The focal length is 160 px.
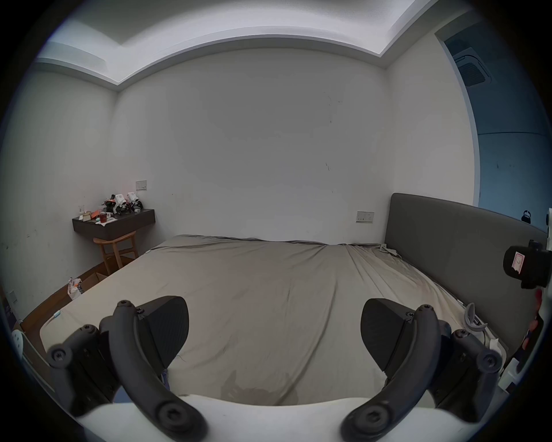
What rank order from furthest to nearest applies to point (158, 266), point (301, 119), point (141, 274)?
point (301, 119)
point (158, 266)
point (141, 274)

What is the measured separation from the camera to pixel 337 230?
1.355 meters

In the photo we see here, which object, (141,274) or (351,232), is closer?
(141,274)

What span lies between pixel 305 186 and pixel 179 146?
3.829 ft

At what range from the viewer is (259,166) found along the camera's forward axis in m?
1.247

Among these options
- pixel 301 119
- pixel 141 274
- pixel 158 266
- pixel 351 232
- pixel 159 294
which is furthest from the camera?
pixel 351 232

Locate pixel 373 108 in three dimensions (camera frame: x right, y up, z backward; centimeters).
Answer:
(88.8, 103.3, -107.6)

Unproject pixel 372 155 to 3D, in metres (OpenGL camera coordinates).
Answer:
(0.839, 0.575, -1.190)

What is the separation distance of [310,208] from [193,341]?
1.182 m

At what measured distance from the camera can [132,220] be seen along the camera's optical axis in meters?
1.049

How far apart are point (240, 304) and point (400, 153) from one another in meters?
1.703

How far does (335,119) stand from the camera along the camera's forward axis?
1134mm

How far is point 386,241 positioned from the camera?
127.9 centimetres

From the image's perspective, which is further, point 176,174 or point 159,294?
point 176,174

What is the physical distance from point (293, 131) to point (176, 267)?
127.4 cm

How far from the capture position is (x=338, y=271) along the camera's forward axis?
0.910m

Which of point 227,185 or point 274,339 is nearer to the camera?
point 274,339

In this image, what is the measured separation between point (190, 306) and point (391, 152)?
1825 millimetres

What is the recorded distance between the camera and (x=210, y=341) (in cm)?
41.2

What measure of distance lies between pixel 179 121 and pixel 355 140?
1.573m

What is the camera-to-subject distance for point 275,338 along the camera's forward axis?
0.453m

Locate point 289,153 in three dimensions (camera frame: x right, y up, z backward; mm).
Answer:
(108, 540, -1217)

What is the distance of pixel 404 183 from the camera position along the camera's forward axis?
1.201 metres
